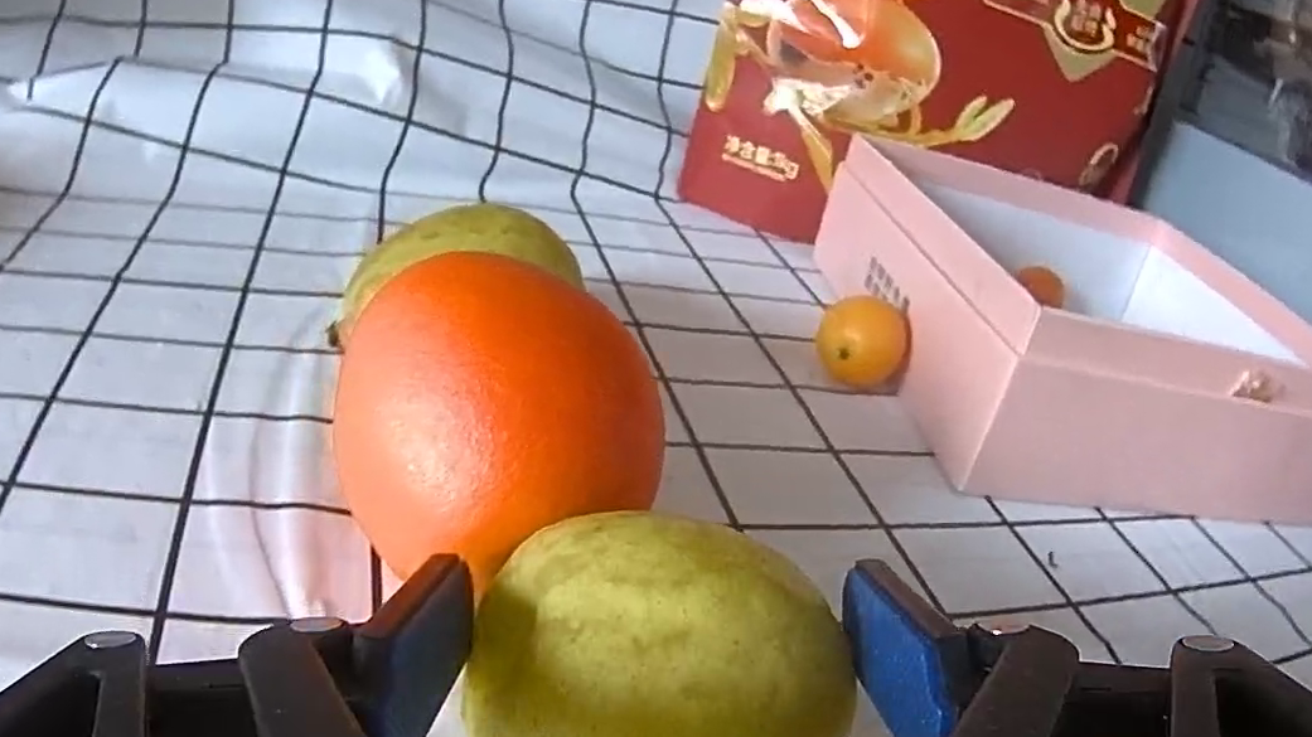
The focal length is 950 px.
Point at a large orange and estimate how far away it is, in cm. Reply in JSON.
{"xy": [499, 408], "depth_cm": 17.4}
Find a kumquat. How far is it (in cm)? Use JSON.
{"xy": [861, 342], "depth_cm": 33.4}
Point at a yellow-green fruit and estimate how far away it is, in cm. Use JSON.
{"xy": [650, 685], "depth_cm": 12.0}
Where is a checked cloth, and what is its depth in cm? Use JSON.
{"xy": [20, 308], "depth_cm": 26.1}
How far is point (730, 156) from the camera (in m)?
0.487
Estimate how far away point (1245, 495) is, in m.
0.313
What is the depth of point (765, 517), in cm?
26.0
